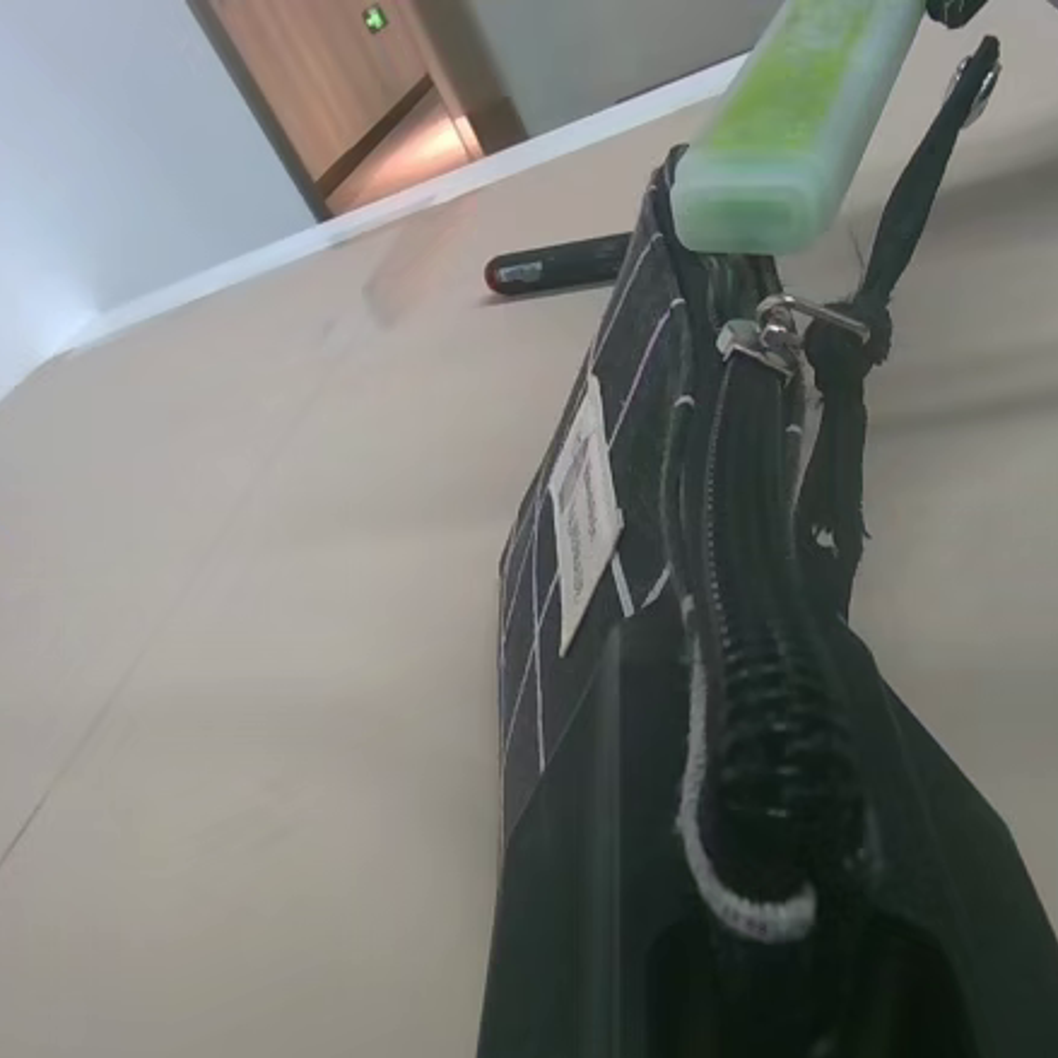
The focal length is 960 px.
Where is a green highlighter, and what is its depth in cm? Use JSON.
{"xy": [762, 179], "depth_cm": 13.7}
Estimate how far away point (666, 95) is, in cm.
65.4
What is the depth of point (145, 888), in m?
0.23
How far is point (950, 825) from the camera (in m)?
0.07
